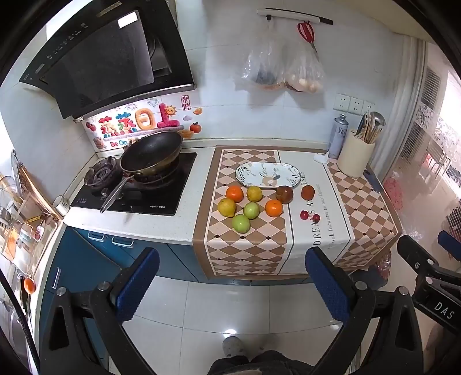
### how far the green fruit at (x=241, y=223) from the checkered cloth at (x=370, y=219)
53.7cm

### How far is the utensil holder at (x=356, y=153) from me, looking through this camera?
63.1cm

### Estimate the green fruit at (x=241, y=223)'s real width, not how big it looks in the image.
5.6cm

### What would a ruler say the plate is, lengthwise?
27.6cm

### How far away from the viewer does the plate sit?
73.8cm

